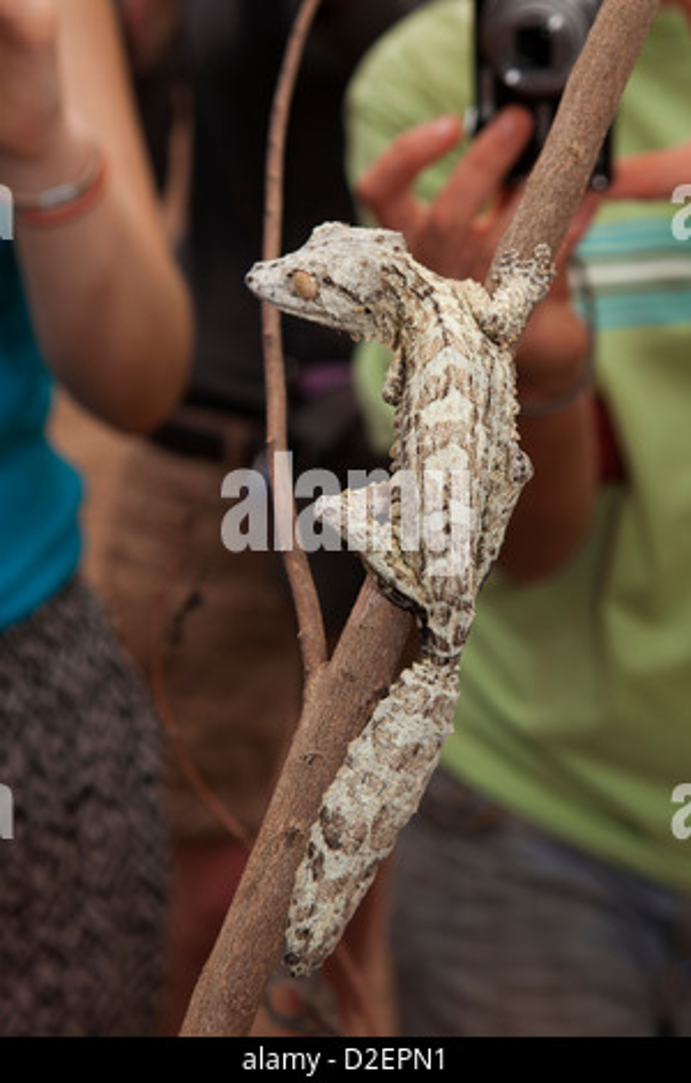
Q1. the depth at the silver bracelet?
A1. 111.8 centimetres

